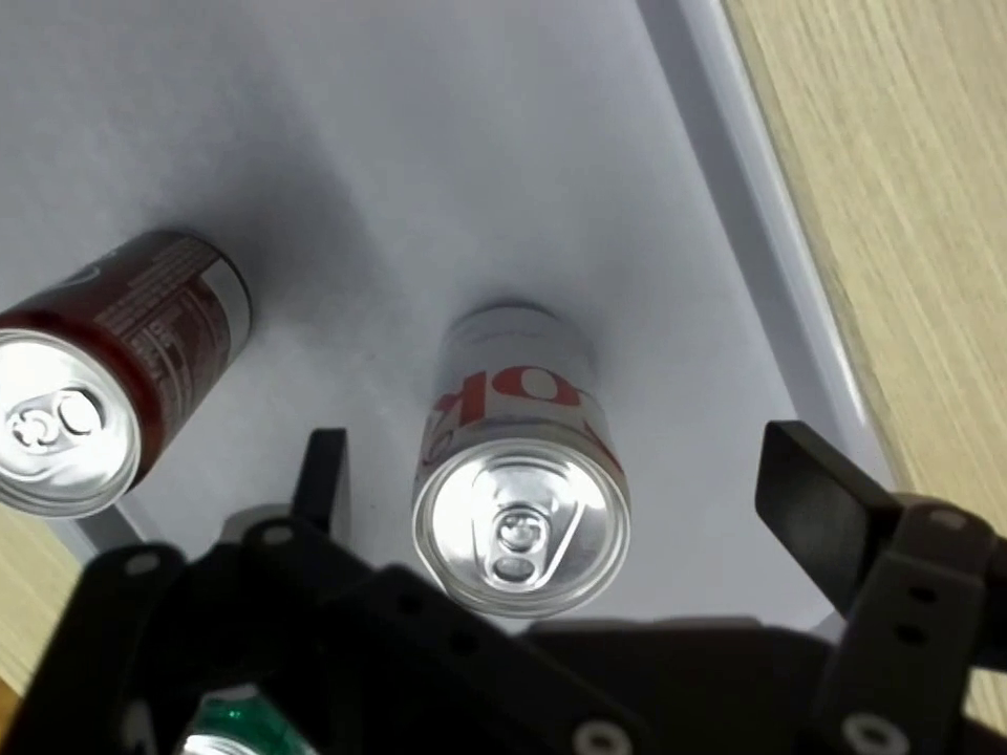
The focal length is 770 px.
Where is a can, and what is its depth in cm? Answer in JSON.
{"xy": [80, 379], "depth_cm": 19.1}
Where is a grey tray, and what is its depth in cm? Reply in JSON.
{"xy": [433, 155], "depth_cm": 26.1}
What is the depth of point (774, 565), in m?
0.310
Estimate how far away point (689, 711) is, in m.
0.081
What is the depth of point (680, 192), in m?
0.258
